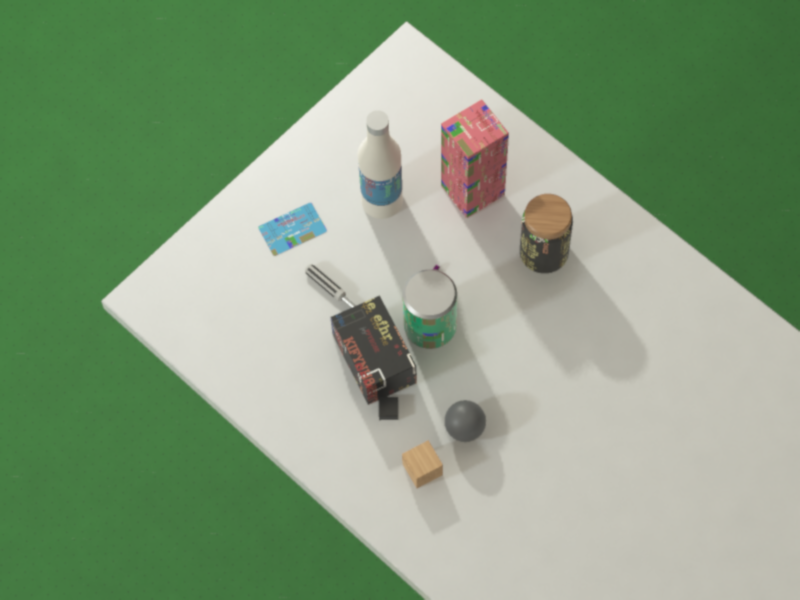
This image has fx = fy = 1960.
Question: Distance of point (341, 71) relative to the ball at (465, 421), in m?
Answer: 1.28

Question: The bottle at (380, 169): less than 3.7 meters from camera?
Answer: Yep

Question: What's the distance from my viewpoint to the block at (388, 408), in m?
Answer: 2.67

Question: What's the range from the camera to the jar at (546, 233), in m?
Answer: 2.65

Question: Work out how far the ball at (465, 421) is from the camera's viewpoint. Use m.
Answer: 2.61

Question: Find which of point (220, 181) and point (469, 121) lies farther from the camera.
Answer: point (220, 181)

Question: the depth at point (432, 330), in m?
Answer: 2.66

Question: what depth is point (396, 297) at
Use m.
Answer: 2.75

